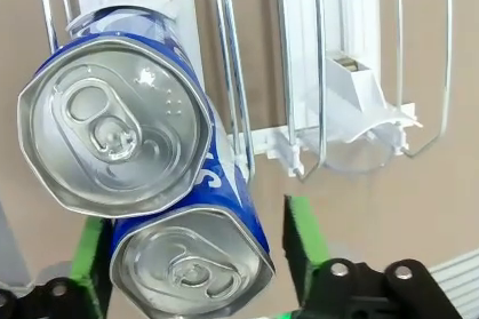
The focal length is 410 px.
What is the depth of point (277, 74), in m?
0.250
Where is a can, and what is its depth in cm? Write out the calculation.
Pixel: (114, 118)
Edge pixels: (25, 156), (197, 80)
Apparent size = sqrt((197 - 25)^2 + (156 - 80)^2) = 188 px
Physical size: about 5.1 cm
Distance from the camera = focal length * physical size / apparent size = 410 * 5.1 / 188 = 11.1 cm
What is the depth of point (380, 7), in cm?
24.3
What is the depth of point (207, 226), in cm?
11.9
